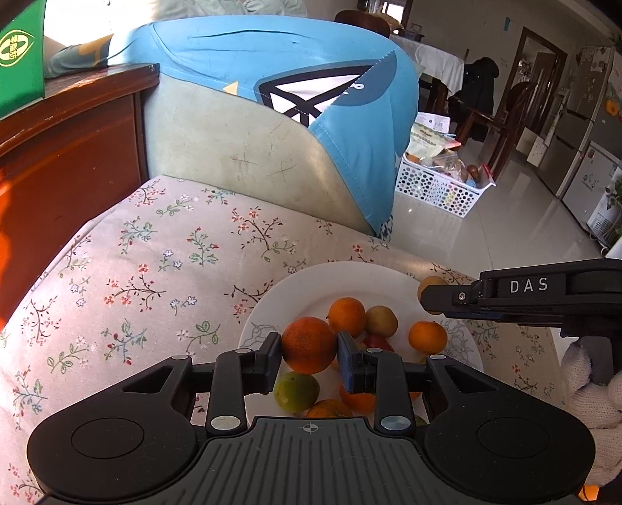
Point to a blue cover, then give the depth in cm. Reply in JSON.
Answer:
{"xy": [272, 70], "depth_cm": 23.6}

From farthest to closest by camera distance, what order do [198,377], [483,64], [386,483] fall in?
[483,64]
[198,377]
[386,483]

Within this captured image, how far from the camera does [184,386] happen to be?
0.263 feet

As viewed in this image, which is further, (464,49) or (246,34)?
(464,49)

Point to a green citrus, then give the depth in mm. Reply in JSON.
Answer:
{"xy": [296, 391], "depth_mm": 168}

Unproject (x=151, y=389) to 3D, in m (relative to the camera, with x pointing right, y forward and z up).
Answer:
(-0.051, 0.077, -0.039)

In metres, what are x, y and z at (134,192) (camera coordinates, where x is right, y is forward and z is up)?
(-0.229, 0.315, 0.098)

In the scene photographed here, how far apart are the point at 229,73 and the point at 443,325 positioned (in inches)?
12.97

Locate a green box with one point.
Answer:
[20, 54]

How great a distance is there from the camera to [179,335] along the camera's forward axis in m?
0.21

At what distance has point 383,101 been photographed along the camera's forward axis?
0.23 metres

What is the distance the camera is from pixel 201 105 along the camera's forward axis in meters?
0.28

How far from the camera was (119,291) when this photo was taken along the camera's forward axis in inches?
8.81

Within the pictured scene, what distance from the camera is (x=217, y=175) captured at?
1.094 feet

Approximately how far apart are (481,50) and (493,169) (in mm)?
2886

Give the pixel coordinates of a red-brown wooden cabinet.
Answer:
[66, 155]

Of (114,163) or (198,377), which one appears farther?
(114,163)

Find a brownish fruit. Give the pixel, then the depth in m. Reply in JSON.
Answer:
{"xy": [382, 321], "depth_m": 0.222}

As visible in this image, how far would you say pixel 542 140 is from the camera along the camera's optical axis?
2.28 m

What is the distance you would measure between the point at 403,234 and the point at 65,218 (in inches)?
38.75

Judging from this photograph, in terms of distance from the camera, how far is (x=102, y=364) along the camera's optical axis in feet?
0.57

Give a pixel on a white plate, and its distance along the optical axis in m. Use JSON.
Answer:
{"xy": [311, 280], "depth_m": 0.255}

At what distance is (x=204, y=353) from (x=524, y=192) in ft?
8.29
